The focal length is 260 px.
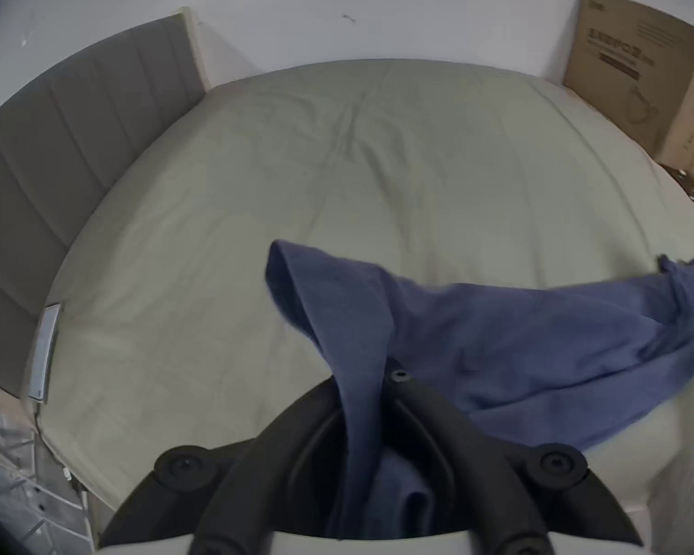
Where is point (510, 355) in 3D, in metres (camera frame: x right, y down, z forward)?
(0.117, 0.059, 0.159)

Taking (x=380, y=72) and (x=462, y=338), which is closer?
(x=462, y=338)

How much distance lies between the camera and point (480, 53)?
634 mm

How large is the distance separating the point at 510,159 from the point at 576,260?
0.190 m

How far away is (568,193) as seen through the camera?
10.32 inches

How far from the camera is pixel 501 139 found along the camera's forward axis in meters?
0.340

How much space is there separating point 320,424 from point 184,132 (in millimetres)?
785

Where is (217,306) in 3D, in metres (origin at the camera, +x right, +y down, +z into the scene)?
(-0.131, 0.031, 0.245)

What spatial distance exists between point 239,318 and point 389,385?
0.190m

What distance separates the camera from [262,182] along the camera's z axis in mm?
342

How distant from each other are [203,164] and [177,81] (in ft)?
1.781

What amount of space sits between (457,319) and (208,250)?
0.278 metres

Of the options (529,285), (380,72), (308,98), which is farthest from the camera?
(380,72)

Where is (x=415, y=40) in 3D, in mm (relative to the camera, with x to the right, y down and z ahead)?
(228, -838, 637)

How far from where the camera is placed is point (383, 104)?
447mm

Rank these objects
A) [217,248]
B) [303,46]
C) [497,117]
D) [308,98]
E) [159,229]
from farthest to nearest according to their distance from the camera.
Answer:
1. [303,46]
2. [308,98]
3. [497,117]
4. [159,229]
5. [217,248]

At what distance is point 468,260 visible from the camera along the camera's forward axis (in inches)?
9.16

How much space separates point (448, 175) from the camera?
0.992 ft

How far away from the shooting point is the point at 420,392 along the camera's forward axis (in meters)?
0.078

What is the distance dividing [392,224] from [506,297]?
0.455 ft

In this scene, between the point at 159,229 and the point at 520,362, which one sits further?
the point at 159,229

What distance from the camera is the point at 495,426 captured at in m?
0.138

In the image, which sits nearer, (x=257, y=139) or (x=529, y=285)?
(x=529, y=285)
